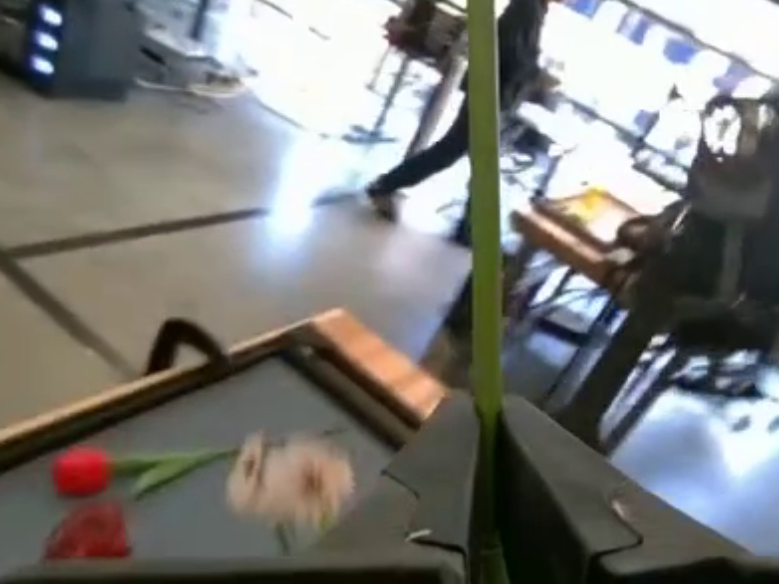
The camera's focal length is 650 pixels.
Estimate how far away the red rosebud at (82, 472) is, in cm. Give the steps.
Actual span ≈ 4.4 cm
Opposite edges: (82, 447), (82, 497)
Span in the image = 497 - 447 = 50 px
Depth = focal length * actual span / span in the image = 650 * 4.4 / 50 = 57.2 cm
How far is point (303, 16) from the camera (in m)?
4.664
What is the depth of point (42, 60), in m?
3.079
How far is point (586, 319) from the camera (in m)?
3.170
